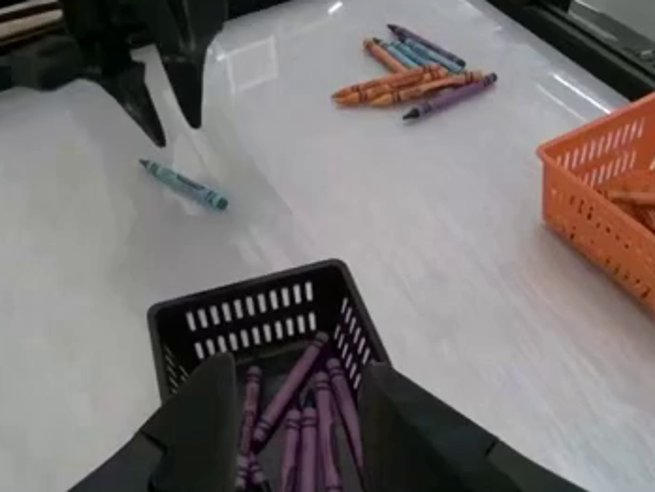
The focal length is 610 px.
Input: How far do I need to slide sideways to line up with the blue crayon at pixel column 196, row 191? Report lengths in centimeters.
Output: 4.5 cm to the left, more or less.
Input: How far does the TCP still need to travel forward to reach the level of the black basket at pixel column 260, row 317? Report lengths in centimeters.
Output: Approximately 22.7 cm.
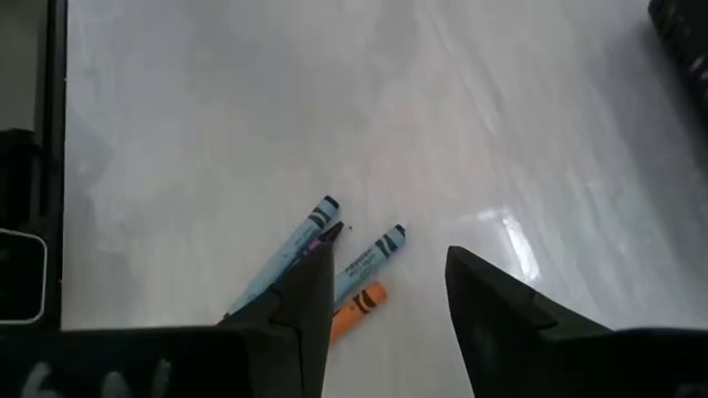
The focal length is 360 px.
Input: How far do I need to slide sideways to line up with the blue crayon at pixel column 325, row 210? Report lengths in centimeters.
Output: 2.5 cm to the left, more or less.
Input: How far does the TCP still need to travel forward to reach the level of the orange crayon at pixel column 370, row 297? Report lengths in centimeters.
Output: Approximately 3.2 cm.
